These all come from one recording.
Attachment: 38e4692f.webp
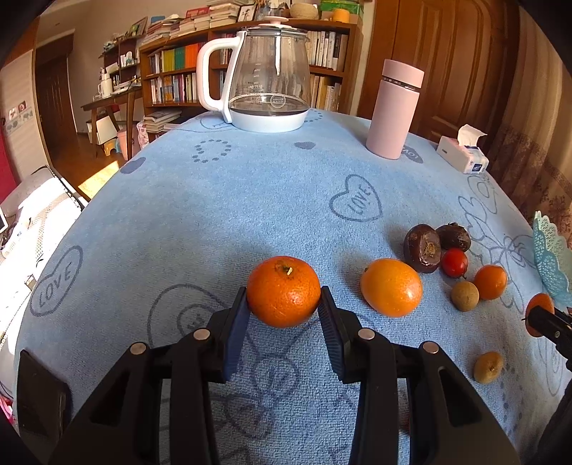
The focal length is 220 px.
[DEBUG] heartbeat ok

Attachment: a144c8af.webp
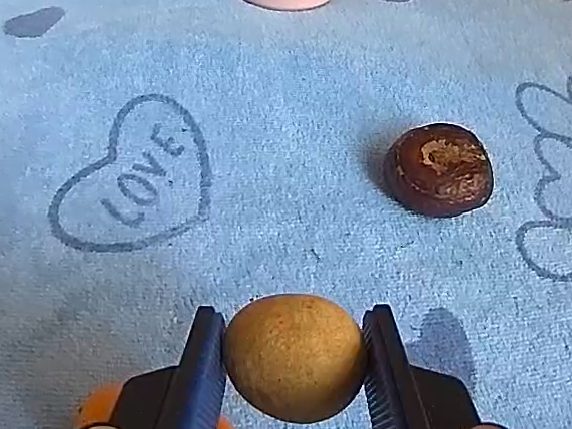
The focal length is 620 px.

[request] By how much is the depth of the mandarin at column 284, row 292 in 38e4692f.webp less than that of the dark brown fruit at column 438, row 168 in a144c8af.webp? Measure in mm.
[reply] 127
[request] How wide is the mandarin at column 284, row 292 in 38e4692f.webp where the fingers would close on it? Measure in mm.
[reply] 36
